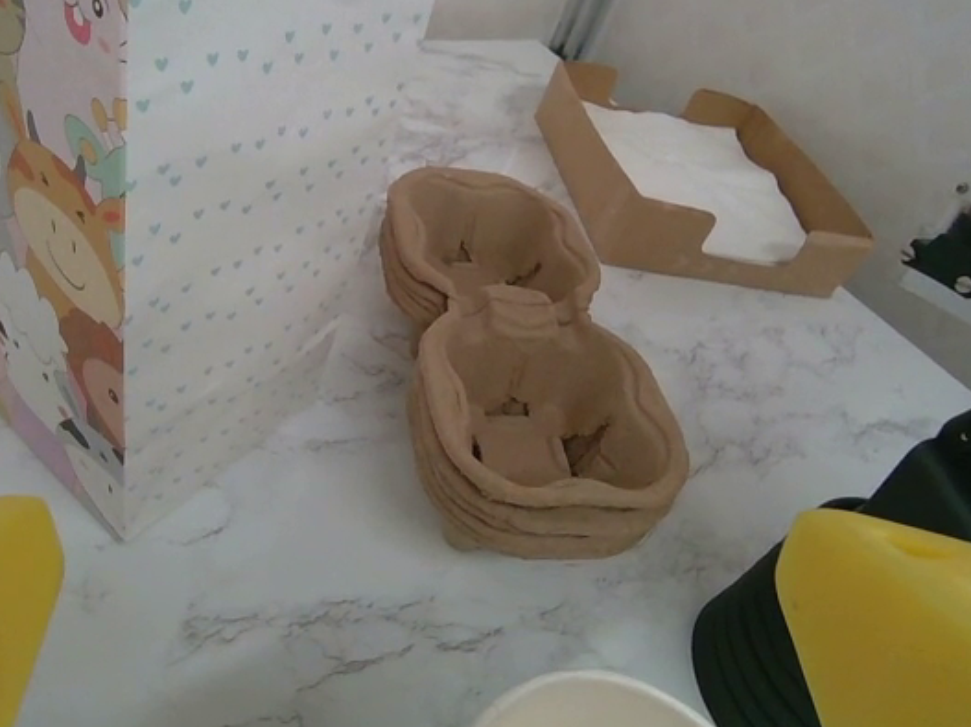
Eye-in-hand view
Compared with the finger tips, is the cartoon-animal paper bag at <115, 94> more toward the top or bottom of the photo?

Top

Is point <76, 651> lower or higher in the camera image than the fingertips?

Lower

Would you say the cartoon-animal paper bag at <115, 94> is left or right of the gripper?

Left

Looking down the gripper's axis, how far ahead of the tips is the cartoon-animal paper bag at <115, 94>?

Roughly 86 mm

